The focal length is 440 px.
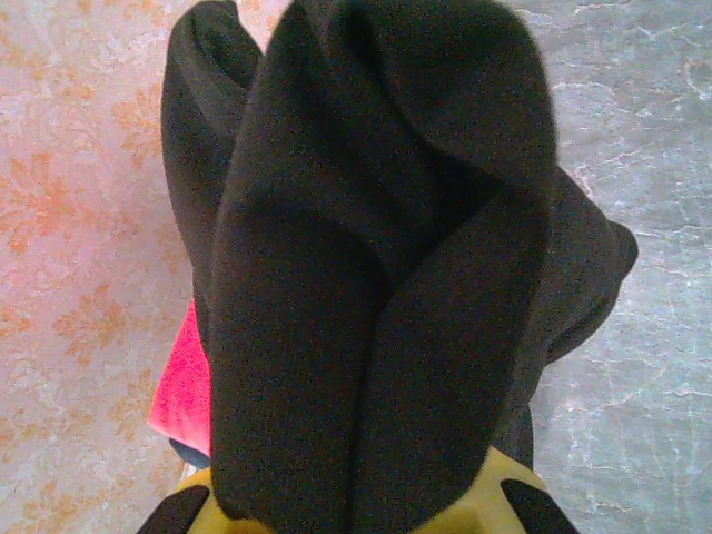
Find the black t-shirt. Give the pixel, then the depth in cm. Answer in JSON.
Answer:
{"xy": [367, 278], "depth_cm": 5.9}

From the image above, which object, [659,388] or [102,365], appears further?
[102,365]

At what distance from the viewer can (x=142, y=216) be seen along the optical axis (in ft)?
1.03

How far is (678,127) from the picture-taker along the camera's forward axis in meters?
0.27

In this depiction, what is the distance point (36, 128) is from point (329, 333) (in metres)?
0.26

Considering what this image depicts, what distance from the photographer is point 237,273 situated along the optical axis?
0.06 meters

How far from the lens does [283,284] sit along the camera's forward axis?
57 millimetres

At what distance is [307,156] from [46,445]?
1.073 ft

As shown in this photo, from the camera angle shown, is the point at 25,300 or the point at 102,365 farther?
the point at 102,365

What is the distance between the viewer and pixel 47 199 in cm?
25.1

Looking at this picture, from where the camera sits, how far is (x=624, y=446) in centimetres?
26.5

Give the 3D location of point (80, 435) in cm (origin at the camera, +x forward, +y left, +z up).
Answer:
(30.8, 19.2, -11.9)

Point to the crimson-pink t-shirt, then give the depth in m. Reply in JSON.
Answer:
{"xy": [184, 384], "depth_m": 0.258}

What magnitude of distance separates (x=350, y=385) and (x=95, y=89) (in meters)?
0.28

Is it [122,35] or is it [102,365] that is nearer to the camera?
[122,35]

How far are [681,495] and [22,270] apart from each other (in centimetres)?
40.2

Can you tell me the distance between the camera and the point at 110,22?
257mm

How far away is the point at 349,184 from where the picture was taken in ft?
0.19

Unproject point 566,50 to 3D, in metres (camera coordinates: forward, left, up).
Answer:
(0.299, -0.149, 0.150)
